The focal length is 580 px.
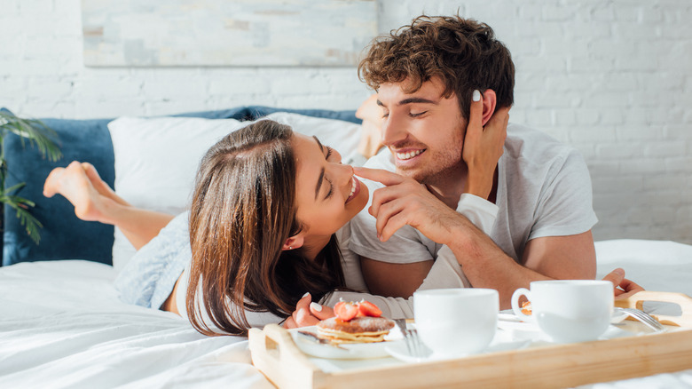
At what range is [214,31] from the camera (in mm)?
2650

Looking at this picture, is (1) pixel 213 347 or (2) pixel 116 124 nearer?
(1) pixel 213 347

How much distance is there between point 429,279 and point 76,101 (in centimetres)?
200

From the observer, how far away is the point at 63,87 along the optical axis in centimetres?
260

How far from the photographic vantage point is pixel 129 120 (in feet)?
7.50

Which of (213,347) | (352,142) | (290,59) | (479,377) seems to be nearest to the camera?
(479,377)

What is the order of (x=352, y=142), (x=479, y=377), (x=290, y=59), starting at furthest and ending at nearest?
1. (x=290, y=59)
2. (x=352, y=142)
3. (x=479, y=377)

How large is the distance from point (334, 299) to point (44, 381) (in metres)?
0.57

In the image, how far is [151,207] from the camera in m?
2.10

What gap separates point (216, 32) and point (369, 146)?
1015 millimetres

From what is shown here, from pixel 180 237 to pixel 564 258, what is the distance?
104 centimetres

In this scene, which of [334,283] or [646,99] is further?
[646,99]

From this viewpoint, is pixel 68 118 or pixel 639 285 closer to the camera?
pixel 639 285

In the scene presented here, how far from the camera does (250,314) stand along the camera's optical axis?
1.19 metres

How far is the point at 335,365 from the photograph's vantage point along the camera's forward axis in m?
0.72

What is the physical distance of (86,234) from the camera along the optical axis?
87.2 inches

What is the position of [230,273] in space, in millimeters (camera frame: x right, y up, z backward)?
(-227, -156, -1131)

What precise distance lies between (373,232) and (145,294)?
67 cm

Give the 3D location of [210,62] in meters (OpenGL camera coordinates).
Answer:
(-0.62, 0.61, -2.66)

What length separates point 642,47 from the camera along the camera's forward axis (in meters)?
3.12

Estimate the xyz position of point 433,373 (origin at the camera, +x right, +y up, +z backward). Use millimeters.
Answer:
(98, -201, -650)

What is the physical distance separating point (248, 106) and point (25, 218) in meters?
1.03

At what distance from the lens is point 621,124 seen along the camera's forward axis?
3.12 metres
